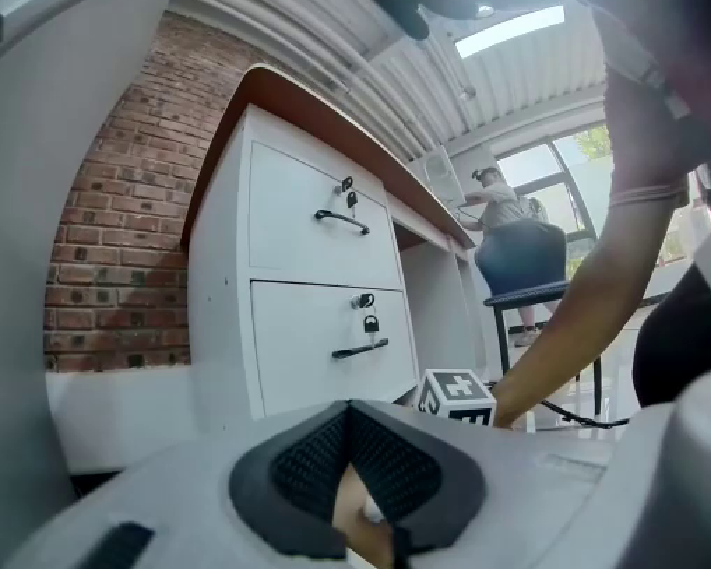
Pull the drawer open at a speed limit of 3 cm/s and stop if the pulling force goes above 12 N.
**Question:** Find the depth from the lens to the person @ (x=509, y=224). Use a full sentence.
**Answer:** The depth at the person @ (x=509, y=224) is 1003 millimeters.

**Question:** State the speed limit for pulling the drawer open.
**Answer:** The speed limit is 3 cm/s.

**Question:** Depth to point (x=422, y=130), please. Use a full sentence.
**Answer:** The distance from the camera to point (x=422, y=130) is 2233 millimeters.

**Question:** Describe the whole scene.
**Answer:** A wide-angle view from a gripper shows a white drawer unit under a brown-edged desktop, with a brick wall to the left. Someone's arm reaches down on the right near a cube with black and white markings. Another person is by the desk in the background, near large windows.

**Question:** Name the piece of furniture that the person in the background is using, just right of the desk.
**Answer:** A chair with a dark back.

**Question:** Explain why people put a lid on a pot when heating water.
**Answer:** A lid traps heat and steam, so the water boils sooner and uses less energy.

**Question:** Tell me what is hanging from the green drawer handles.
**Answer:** The drawer handles are black, not green, and nothing is hanging from them.

